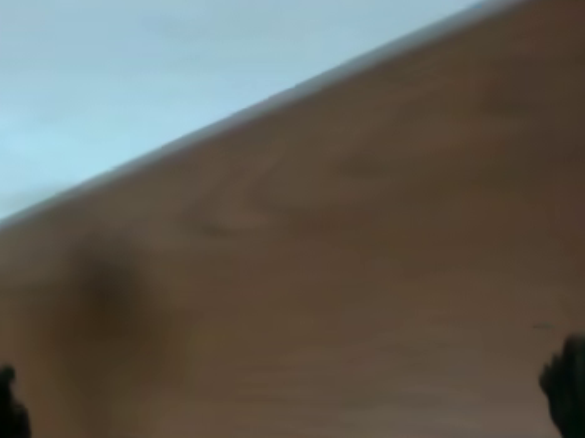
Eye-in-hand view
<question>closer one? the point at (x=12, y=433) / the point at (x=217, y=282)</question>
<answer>The point at (x=12, y=433)</answer>
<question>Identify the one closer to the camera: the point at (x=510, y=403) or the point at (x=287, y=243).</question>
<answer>The point at (x=510, y=403)</answer>
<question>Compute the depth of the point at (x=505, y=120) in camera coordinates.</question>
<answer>Approximately 44.7 cm</answer>
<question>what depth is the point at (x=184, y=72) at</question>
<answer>Approximately 52.1 cm</answer>
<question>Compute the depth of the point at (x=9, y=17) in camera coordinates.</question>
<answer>Approximately 41.1 cm</answer>
